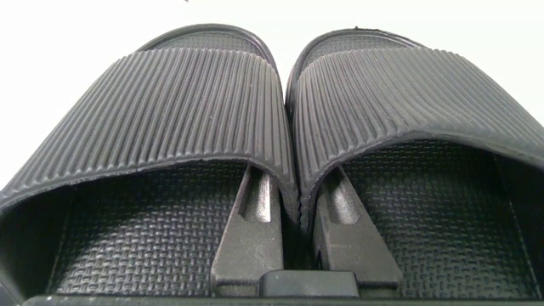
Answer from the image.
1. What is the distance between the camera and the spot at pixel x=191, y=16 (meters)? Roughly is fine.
0.36 meters, roughly.
